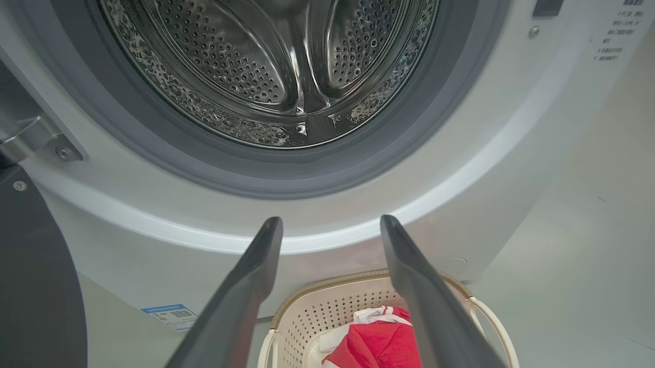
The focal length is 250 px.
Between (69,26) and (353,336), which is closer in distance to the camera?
(69,26)

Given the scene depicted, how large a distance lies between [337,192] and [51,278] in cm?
25.9

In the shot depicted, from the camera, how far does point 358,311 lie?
0.426m

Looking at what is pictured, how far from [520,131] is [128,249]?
1.499 feet

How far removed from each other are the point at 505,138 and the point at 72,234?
0.482 m

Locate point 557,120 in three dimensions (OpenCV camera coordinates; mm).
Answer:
(229, -76, 239)

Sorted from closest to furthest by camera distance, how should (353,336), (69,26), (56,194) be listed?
(69,26) < (56,194) < (353,336)

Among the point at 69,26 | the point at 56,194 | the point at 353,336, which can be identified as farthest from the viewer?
the point at 353,336

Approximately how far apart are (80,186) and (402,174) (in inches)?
12.78

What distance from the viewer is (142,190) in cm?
24.6

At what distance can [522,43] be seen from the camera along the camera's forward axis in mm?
195

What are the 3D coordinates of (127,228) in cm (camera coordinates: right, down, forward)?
(-22.0, 3.5, 26.8)

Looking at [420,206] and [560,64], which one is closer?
[560,64]

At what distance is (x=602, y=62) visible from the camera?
0.645ft

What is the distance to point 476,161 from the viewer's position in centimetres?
27.0

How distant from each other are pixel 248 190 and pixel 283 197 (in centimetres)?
4.0

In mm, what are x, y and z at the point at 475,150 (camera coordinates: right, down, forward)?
(155, -49, 258)

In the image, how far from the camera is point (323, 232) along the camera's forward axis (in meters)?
0.331

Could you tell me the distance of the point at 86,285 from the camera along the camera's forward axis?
1.301ft

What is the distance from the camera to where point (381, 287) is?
0.383 meters

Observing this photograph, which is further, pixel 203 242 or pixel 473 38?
pixel 203 242

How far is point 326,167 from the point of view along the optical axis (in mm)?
277

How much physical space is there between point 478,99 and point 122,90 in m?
0.307
